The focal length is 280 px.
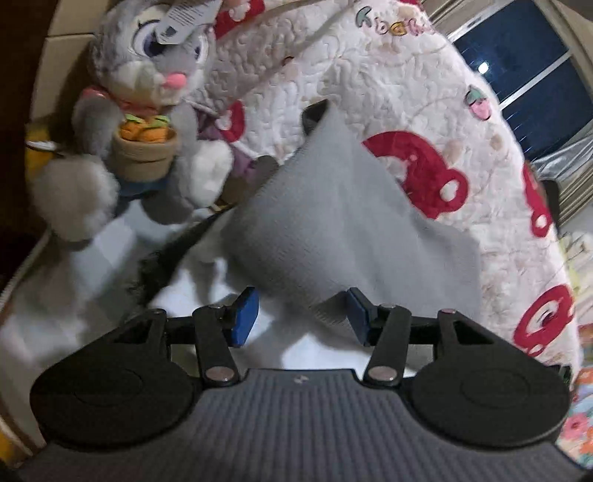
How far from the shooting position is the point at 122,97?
0.840 ft

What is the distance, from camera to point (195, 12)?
0.226 meters

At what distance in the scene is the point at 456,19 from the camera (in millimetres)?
1485

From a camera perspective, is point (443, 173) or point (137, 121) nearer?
point (137, 121)

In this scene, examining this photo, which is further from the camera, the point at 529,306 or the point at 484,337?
the point at 529,306

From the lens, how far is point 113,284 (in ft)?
0.956

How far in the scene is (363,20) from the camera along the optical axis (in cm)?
34.7

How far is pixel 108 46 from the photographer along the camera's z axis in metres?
0.206

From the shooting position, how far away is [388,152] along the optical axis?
0.426m

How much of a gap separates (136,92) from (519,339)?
0.900 m

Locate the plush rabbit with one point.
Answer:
[148,92]

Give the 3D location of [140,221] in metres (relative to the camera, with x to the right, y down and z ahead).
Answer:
(-0.239, -0.016, 0.367)

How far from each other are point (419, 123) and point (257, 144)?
0.272m

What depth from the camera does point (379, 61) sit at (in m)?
0.374

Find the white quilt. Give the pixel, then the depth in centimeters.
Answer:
(371,73), 38.3 centimeters

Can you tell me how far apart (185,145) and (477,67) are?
8.122ft

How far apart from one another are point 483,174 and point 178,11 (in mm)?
518

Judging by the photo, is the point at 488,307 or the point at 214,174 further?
the point at 488,307

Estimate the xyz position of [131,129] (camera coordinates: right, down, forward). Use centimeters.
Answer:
(-20.1, -12.3, 27.1)
